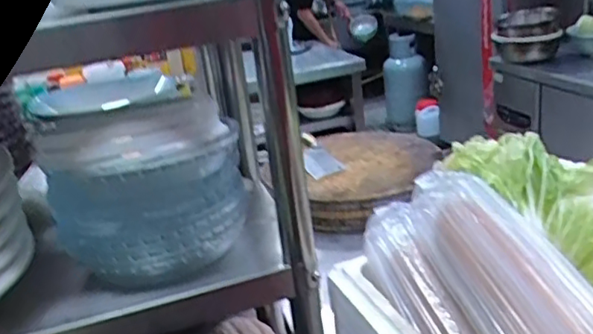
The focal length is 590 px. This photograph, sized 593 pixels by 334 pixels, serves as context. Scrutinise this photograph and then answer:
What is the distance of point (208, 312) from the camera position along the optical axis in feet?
2.34

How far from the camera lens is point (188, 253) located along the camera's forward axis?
0.64 metres

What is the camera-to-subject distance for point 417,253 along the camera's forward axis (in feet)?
2.02

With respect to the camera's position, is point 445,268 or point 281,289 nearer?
point 445,268

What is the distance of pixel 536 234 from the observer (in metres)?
0.54

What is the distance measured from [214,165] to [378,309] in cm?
23.0

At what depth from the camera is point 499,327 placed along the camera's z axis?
50.5 centimetres

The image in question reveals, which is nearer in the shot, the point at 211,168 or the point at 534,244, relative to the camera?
the point at 534,244

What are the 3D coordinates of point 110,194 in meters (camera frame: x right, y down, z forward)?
(-0.185, 0.028, 0.584)

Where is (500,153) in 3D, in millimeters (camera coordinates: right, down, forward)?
(230, -15, 663)

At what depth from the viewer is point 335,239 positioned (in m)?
1.35

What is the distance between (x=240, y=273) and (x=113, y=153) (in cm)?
23.4

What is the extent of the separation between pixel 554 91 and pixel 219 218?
2.41 m

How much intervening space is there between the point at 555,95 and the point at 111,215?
2.49 m

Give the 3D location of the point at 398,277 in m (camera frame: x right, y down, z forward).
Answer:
(0.108, 0.117, 0.624)

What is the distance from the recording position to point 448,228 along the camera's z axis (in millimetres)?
550

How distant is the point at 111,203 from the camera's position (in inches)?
23.25

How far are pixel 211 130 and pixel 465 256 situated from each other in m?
0.29

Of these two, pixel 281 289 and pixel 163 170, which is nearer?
pixel 163 170

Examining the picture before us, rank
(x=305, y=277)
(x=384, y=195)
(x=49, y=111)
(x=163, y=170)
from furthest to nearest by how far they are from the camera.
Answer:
(x=384, y=195) → (x=49, y=111) → (x=305, y=277) → (x=163, y=170)

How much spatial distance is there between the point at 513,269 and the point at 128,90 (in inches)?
28.37

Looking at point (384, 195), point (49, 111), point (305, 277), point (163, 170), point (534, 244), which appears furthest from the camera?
point (384, 195)

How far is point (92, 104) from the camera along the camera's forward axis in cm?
101.2
